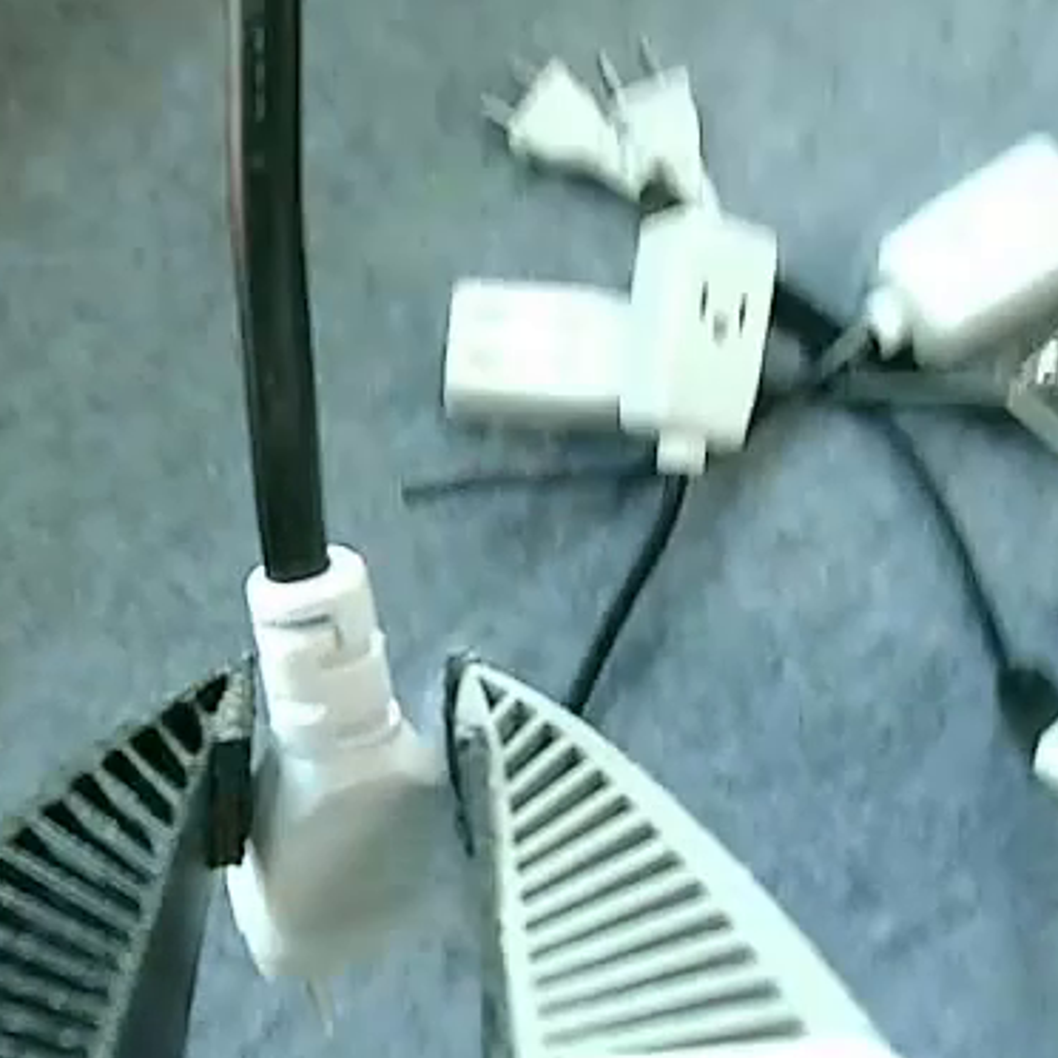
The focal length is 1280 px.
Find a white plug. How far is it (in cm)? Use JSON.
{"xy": [985, 263], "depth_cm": 31.2}
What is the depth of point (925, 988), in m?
0.291
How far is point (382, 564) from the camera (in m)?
0.342
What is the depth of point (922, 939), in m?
0.294
